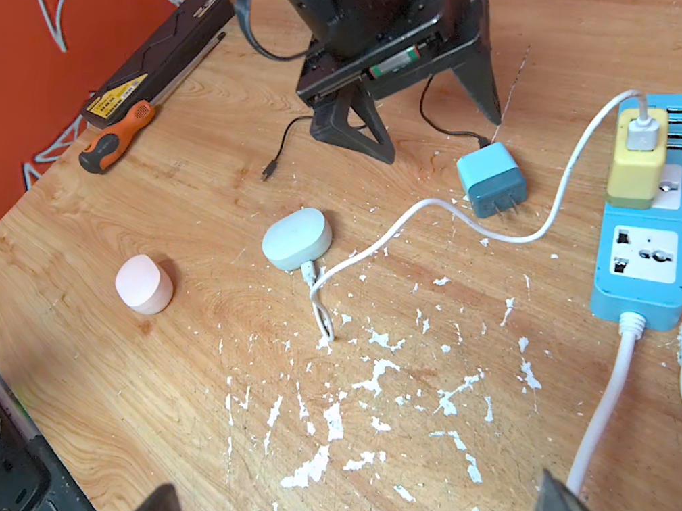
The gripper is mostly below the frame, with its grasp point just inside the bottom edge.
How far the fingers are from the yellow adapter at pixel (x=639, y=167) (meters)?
0.251 meters

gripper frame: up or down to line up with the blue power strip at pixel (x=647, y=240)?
down

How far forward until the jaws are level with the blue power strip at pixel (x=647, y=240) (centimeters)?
19.4 centimeters

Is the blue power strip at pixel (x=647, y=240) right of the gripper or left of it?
right

